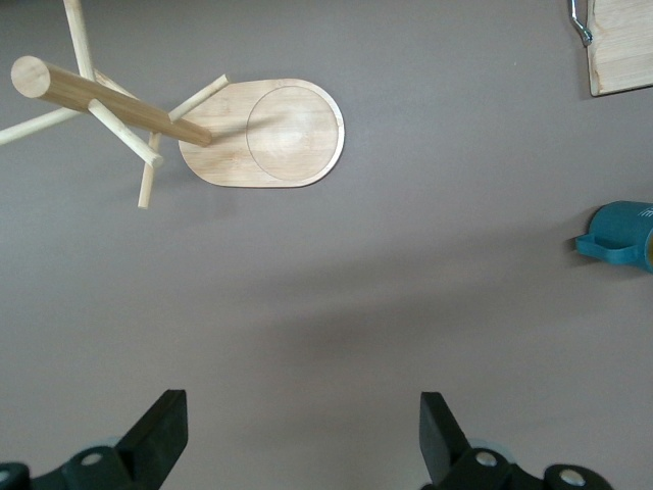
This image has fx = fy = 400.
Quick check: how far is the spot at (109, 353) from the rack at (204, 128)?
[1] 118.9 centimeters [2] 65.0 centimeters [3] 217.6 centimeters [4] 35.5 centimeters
[4] 35.5 centimeters

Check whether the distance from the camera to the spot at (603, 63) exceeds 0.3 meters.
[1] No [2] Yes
[2] Yes

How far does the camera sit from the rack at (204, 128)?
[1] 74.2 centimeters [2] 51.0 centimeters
[2] 51.0 centimeters

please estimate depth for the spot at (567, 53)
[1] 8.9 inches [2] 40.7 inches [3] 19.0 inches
[3] 19.0 inches

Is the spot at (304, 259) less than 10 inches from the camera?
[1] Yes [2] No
[2] No

